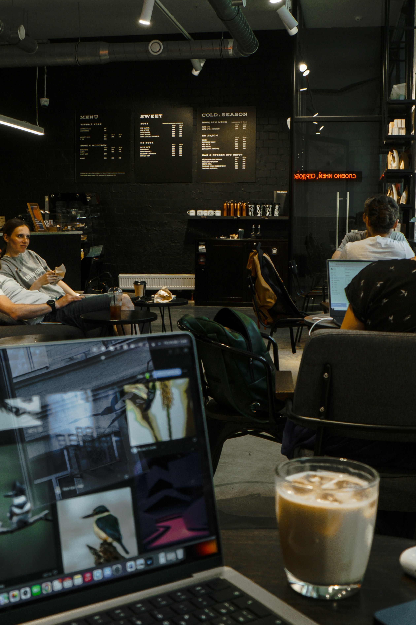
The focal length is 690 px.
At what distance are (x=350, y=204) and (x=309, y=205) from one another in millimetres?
501

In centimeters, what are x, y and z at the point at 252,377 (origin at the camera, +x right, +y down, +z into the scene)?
(16, 23, 243)

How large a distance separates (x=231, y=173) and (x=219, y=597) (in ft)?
31.8

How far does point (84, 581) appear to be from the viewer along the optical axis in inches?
25.7

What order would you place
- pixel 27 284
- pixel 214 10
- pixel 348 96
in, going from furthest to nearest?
1. pixel 348 96
2. pixel 214 10
3. pixel 27 284

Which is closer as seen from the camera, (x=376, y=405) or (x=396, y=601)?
(x=396, y=601)

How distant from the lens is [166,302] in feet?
18.6

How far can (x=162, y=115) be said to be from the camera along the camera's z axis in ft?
33.4

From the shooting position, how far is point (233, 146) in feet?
32.9

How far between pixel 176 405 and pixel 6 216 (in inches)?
423

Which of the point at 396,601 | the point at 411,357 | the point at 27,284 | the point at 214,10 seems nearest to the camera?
the point at 396,601

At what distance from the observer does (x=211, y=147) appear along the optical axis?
1009cm

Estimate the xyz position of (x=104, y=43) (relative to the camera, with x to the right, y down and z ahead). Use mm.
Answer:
(-1278, -3330, 8334)

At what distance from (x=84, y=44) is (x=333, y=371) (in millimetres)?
7843

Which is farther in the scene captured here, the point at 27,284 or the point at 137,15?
the point at 137,15

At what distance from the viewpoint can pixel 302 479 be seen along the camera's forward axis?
0.77m

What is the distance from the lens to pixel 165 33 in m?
10.3

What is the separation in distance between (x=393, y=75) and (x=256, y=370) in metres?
6.19

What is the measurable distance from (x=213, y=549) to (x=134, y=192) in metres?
9.98

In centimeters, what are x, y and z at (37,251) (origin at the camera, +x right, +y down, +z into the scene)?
(-194, -70, 777)

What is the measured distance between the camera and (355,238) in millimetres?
6192

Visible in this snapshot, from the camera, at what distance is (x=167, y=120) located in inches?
401
